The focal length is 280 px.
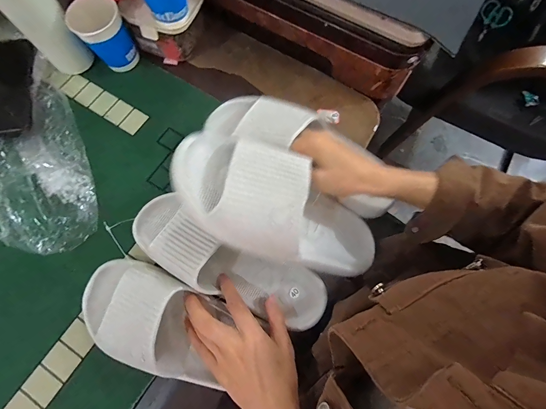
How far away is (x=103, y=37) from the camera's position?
0.403 meters

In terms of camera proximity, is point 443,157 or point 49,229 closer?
point 49,229

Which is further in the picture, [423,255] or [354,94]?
[354,94]

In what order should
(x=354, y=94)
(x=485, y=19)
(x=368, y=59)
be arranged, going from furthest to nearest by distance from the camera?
1. (x=485, y=19)
2. (x=354, y=94)
3. (x=368, y=59)

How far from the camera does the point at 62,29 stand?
0.390m

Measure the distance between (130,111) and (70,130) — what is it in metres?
0.087

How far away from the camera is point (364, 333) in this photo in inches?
9.00

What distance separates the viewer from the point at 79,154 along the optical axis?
38.9 cm

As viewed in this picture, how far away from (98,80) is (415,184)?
1.629 feet

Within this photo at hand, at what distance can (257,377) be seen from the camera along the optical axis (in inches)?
10.90

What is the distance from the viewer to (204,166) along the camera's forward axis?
0.963 feet

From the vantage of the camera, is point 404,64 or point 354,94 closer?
point 404,64

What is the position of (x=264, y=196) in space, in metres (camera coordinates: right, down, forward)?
(-0.008, -0.007, 0.273)

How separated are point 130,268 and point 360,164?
0.288 meters

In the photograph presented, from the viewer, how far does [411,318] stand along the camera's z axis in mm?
224

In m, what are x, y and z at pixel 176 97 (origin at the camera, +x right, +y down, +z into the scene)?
(-0.154, -0.171, 0.446)

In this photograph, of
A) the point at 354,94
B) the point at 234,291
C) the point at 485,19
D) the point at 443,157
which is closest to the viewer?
the point at 234,291

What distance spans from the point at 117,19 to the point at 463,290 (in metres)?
0.533

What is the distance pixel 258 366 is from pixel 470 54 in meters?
0.913

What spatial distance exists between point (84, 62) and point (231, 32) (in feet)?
0.805

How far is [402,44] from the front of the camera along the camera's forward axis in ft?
1.214

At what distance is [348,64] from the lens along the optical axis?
43.5cm

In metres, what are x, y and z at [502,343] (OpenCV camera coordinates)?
(0.152, 0.092, 0.185)
